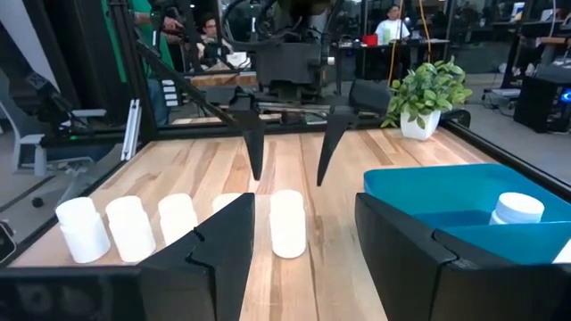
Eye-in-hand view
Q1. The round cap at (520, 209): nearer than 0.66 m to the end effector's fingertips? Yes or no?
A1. yes

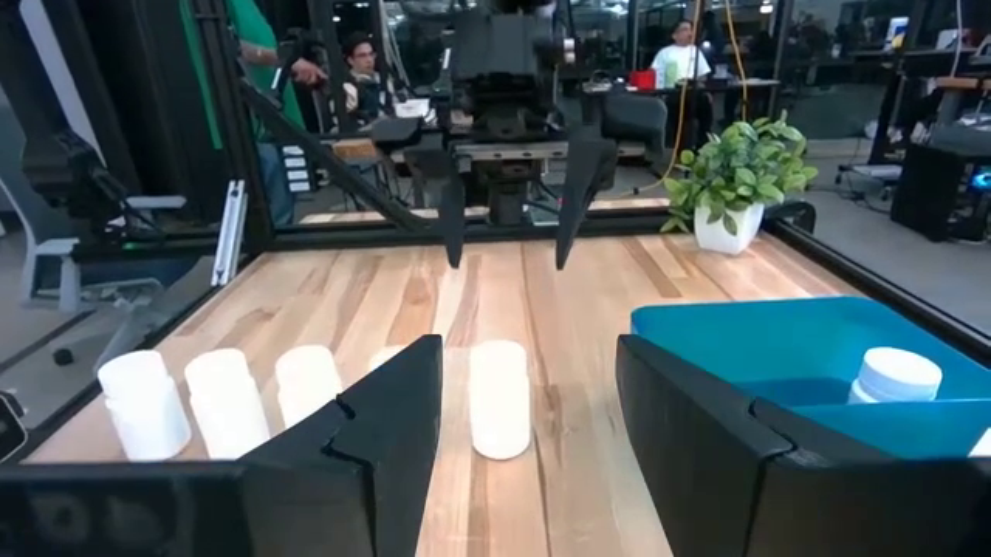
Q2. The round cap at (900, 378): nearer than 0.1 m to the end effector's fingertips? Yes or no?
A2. no

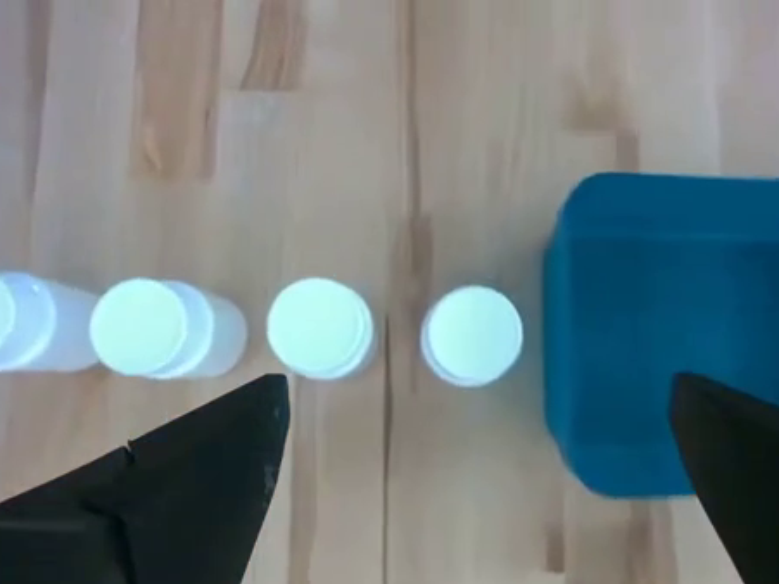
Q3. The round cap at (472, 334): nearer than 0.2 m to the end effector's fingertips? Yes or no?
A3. yes

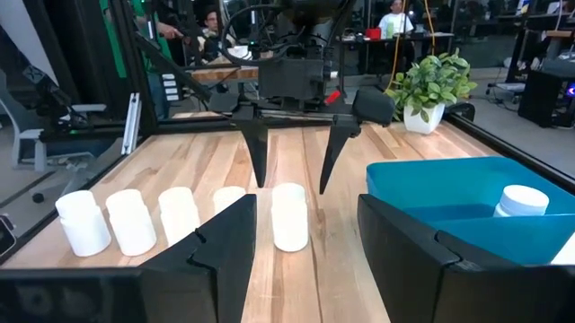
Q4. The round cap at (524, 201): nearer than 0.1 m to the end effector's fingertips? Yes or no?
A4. no

